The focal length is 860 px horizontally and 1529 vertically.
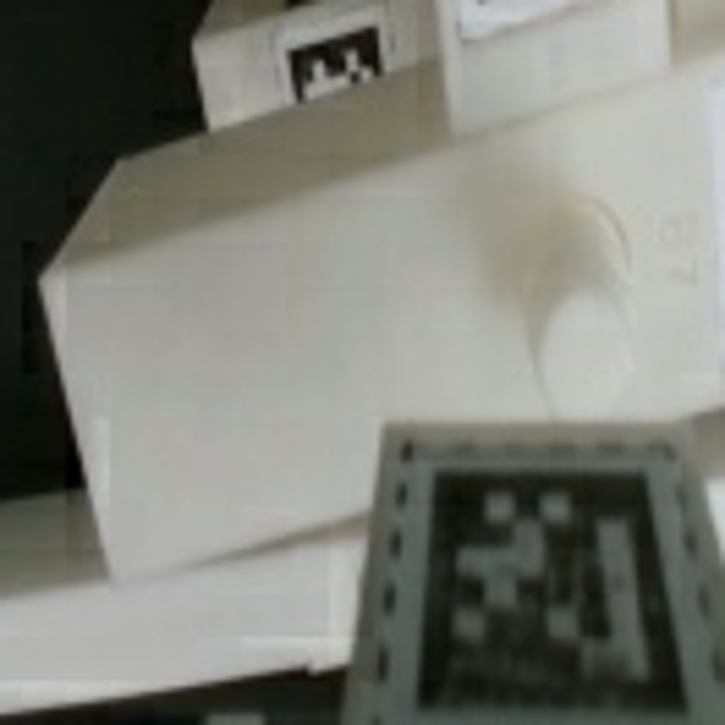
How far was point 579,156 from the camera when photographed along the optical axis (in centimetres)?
11.1

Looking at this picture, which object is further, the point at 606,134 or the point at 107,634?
the point at 107,634

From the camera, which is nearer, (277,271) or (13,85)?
(277,271)

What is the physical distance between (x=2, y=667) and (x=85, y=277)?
0.428 feet

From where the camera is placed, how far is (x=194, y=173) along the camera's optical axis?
13.4 cm

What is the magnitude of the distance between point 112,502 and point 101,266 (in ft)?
0.066

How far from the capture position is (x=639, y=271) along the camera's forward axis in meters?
0.114

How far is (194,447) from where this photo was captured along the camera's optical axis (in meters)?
0.127

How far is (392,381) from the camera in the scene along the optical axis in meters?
0.121

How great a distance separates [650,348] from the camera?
0.116 metres

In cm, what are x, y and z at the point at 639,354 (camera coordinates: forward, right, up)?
(11.6, 3.8, 0.1)

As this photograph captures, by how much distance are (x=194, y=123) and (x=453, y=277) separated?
0.124 metres

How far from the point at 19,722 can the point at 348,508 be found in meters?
0.190

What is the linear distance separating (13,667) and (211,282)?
13.8cm

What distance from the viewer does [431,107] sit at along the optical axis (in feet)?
0.401

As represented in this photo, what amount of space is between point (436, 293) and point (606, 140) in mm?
26

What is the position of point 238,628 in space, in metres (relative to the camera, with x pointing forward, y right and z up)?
(0.223, -0.030, -0.037)

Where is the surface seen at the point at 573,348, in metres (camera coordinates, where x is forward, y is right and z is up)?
(0.105, 0.026, 0.001)

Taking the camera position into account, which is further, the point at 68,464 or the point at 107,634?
the point at 68,464

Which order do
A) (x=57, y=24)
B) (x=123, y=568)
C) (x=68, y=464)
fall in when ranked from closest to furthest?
1. (x=123, y=568)
2. (x=57, y=24)
3. (x=68, y=464)

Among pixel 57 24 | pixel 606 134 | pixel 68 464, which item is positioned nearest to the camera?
pixel 606 134

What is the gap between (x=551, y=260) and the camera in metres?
0.110

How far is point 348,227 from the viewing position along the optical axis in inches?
4.61
